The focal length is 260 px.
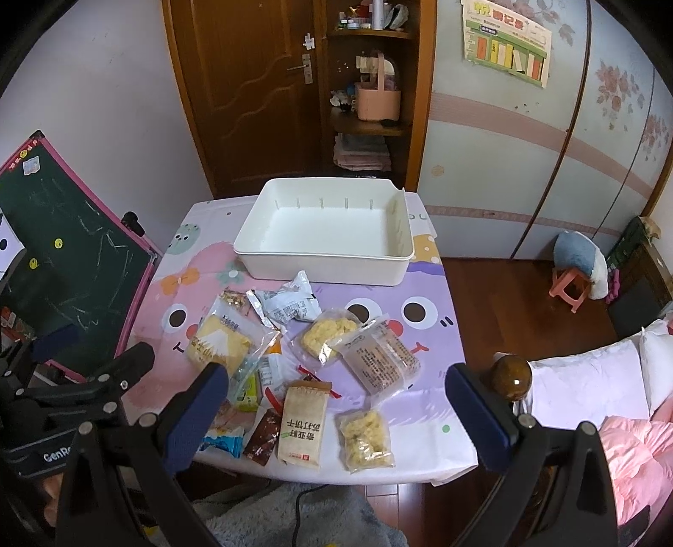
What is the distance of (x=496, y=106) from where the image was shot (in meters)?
0.708

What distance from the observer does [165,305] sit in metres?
0.471

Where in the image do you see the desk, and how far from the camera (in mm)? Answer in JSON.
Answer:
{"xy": [433, 319], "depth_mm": 430}

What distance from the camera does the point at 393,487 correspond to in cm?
74.4

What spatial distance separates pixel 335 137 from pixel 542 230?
1.366 m

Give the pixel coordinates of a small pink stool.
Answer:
(569, 290)

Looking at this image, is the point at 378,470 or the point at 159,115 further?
the point at 159,115

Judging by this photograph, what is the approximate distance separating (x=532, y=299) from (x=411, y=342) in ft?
4.392

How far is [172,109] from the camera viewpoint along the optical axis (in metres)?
1.085

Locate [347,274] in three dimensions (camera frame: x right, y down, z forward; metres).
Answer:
(0.020, 0.001, 0.455)

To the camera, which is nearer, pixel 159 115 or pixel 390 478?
pixel 390 478

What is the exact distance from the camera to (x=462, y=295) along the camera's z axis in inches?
49.76

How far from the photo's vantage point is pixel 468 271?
136.2 centimetres

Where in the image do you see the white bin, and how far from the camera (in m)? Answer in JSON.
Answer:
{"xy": [327, 262], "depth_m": 0.434}

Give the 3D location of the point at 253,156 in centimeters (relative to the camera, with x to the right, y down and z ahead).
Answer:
(-55.9, -79.6, 156.6)

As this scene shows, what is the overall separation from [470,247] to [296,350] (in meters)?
1.272

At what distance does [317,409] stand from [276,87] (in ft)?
5.206

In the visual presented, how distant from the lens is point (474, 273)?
4.434 feet

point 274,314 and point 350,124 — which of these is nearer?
point 274,314

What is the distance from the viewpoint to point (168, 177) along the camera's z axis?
1200mm
